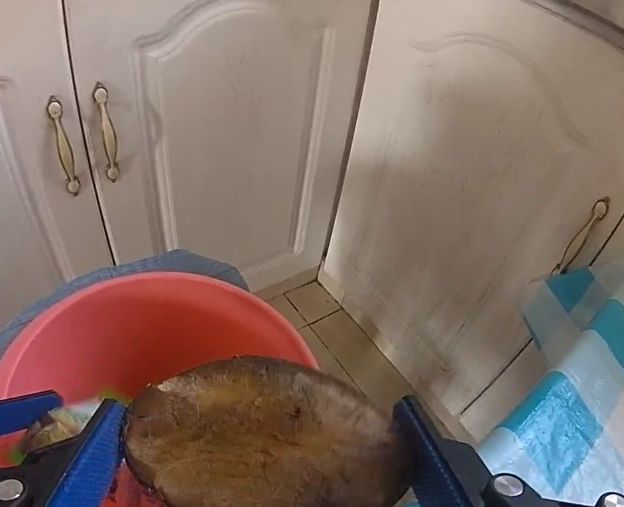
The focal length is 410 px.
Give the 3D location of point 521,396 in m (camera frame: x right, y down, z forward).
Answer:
(0.321, 0.204, 0.539)

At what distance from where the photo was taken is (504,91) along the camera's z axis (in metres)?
0.424

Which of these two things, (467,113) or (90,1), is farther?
(467,113)

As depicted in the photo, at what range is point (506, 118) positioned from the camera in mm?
437

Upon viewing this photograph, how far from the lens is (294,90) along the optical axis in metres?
0.551

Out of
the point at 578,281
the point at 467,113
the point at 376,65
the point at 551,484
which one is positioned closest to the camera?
the point at 551,484

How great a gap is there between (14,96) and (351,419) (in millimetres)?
433

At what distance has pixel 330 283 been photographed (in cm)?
90.8

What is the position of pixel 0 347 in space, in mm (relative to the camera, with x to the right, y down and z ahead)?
(-266, 75, 274)

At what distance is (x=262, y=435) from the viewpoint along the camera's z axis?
0.318ft

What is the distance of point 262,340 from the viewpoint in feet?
0.955

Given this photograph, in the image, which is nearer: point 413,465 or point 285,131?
point 413,465

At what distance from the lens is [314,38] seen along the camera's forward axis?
509 millimetres

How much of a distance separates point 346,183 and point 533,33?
1.421 feet

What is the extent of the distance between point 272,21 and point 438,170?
0.973 feet

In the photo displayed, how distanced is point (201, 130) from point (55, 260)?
0.856 feet

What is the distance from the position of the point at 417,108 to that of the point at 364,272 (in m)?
0.341

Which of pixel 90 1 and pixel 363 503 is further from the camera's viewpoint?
pixel 90 1

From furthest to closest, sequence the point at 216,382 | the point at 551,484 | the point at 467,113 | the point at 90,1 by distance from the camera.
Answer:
the point at 467,113 → the point at 90,1 → the point at 551,484 → the point at 216,382

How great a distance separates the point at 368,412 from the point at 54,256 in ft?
1.687

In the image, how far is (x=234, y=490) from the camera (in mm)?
85

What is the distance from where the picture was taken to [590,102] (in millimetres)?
341

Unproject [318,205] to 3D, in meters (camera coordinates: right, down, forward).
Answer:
(0.012, -0.089, 0.759)
